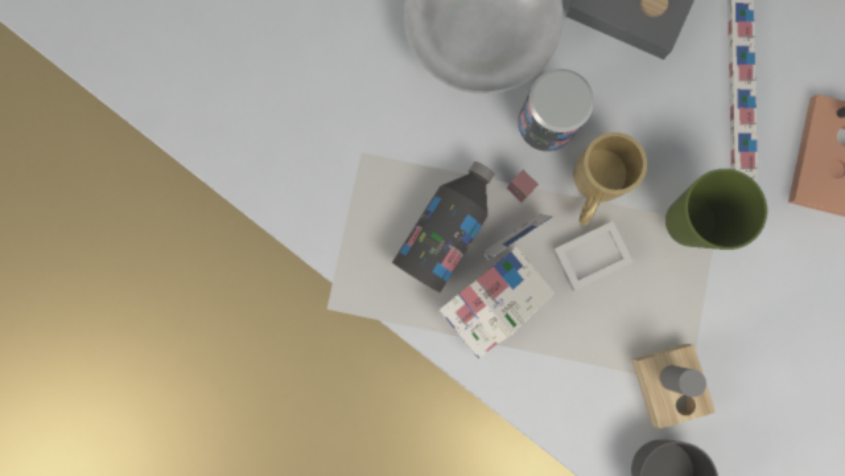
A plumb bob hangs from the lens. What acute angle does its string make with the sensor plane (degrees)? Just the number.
84
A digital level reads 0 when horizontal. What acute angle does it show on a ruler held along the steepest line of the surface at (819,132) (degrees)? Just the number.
0
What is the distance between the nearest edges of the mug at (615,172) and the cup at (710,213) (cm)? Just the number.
4.8
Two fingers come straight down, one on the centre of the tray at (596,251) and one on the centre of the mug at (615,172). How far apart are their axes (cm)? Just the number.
10.4
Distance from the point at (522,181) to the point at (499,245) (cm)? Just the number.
8.3
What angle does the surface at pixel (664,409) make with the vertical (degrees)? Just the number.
90
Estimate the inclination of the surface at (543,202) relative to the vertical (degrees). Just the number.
90
